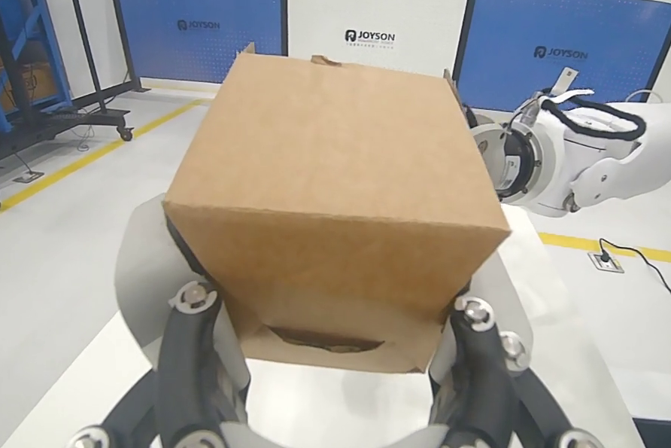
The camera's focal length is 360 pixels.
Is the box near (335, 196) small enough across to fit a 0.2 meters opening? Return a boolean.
True
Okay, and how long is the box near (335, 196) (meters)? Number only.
0.107
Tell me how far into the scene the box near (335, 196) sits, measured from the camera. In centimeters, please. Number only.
8.2
